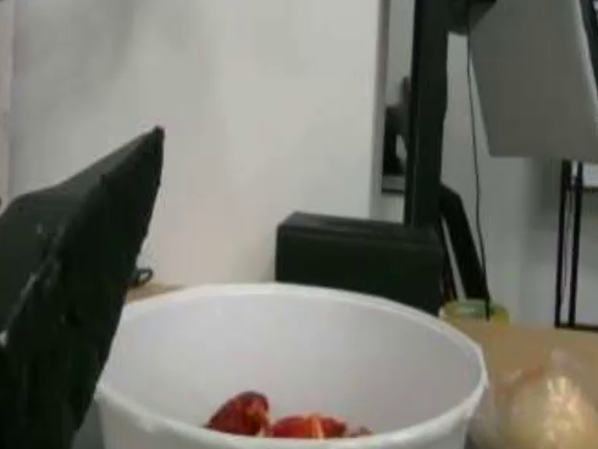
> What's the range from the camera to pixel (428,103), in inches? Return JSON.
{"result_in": 37.0}
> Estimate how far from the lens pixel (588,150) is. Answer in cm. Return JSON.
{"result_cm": 175.0}
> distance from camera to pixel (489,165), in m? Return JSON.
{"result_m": 2.903}
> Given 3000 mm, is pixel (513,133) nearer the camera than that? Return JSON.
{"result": true}
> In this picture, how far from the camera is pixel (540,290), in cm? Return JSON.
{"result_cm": 292.0}
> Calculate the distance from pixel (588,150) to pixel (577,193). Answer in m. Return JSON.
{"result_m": 0.373}
